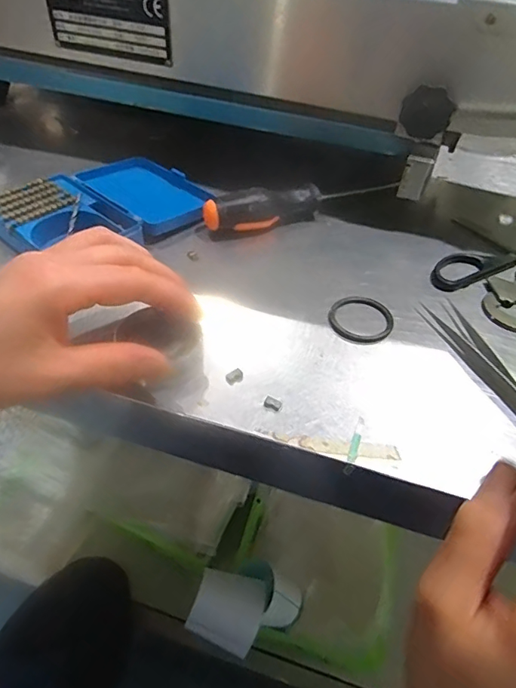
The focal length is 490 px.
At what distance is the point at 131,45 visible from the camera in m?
0.406

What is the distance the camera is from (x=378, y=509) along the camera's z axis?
0.290 meters

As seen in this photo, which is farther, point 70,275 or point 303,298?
point 303,298

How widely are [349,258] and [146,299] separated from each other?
7.04 inches

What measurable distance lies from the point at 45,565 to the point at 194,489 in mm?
275

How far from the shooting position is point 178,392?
0.271m

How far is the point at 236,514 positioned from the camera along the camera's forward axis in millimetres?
701

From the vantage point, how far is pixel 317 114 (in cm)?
41.6

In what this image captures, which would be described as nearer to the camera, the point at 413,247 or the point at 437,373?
the point at 437,373

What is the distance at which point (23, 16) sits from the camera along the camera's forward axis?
1.966 ft

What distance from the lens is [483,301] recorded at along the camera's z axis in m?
0.341

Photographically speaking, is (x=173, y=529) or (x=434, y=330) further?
(x=173, y=529)

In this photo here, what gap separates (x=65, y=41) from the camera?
42.2cm

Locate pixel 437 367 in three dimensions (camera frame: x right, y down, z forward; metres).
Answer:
(0.108, 0.014, 0.295)

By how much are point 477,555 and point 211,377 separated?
0.511ft

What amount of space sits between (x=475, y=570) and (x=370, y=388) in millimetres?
113

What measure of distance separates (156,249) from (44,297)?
0.149 m

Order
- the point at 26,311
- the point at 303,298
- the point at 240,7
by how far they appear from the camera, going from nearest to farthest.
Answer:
1. the point at 26,311
2. the point at 303,298
3. the point at 240,7

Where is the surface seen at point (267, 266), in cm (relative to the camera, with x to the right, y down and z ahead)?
(0.7, -5.7, 36.1)

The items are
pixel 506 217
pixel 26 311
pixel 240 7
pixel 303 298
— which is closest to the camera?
pixel 26 311

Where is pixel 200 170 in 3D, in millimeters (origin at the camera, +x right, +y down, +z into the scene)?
(-64, -193, 542)

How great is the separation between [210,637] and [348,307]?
45.8cm

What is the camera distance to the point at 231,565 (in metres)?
0.667
